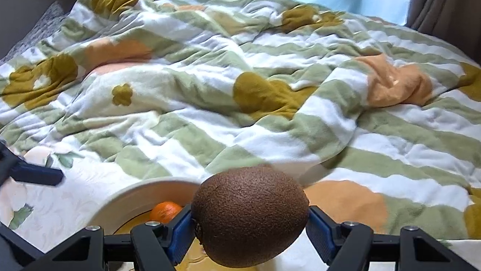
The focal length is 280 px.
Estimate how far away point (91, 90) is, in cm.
65.1
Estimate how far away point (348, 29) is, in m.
0.793
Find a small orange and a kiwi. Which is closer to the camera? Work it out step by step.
Small orange: pixel (164, 210), depth ≈ 22.8 cm
Kiwi: pixel (251, 212), depth ≈ 10.9 cm
Comparison: 10.9 < 22.8
Answer: kiwi
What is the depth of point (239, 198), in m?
0.112
